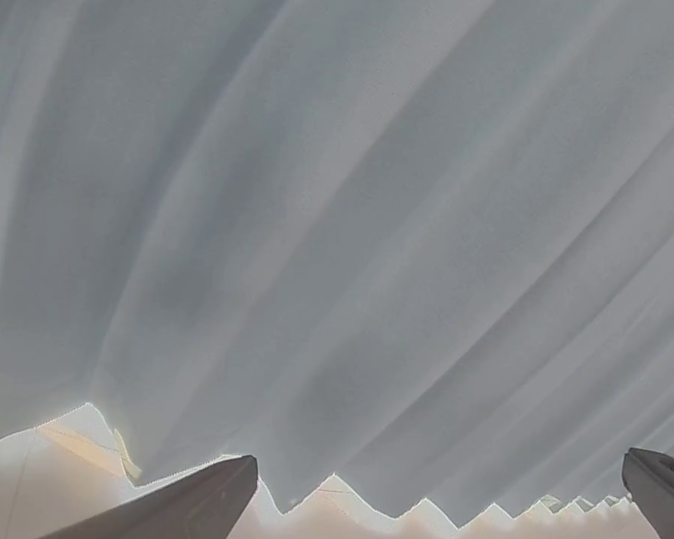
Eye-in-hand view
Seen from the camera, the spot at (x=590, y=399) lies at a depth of 55.9 cm.
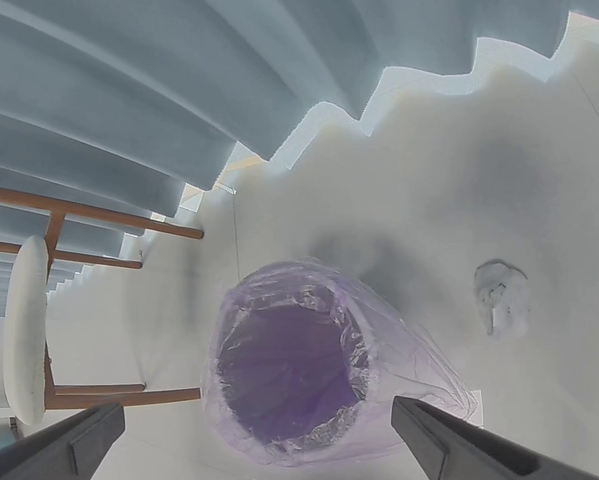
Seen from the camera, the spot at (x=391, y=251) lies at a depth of 51.6 cm.
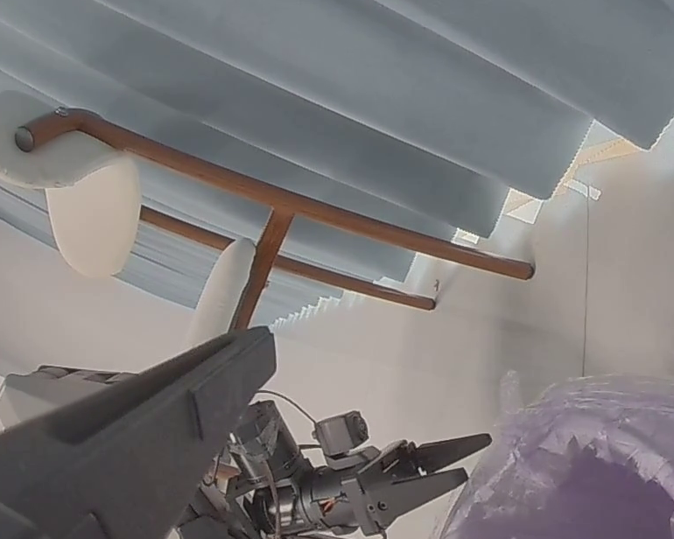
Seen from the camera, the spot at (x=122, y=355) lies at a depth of 367.3 cm.
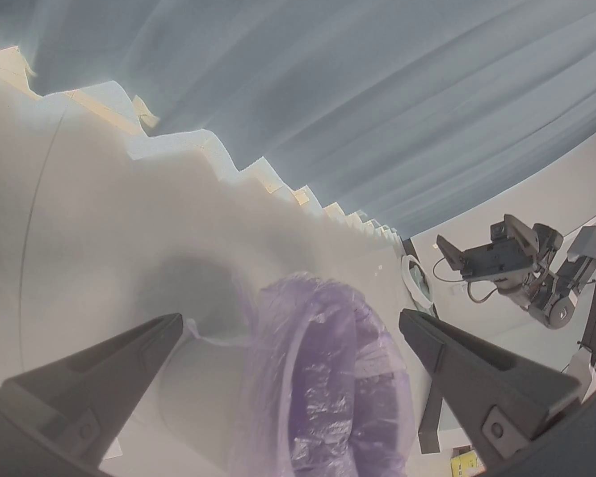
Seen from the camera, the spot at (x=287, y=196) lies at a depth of 72.1 cm.
